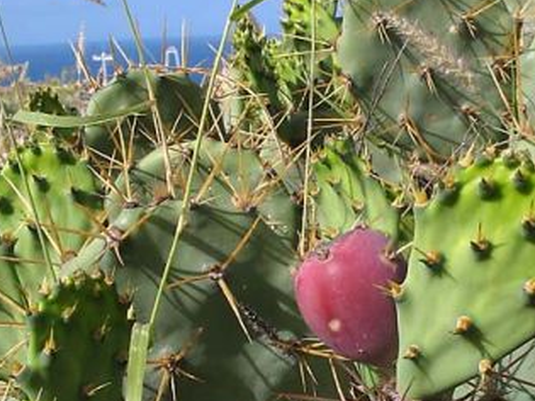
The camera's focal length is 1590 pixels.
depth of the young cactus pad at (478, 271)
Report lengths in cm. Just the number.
73.2
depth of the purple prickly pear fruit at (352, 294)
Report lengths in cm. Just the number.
77.6
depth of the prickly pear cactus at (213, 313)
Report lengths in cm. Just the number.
89.6
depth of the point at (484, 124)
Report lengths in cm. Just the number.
116.1
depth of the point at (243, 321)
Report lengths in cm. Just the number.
90.1
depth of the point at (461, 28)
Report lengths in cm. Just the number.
119.2
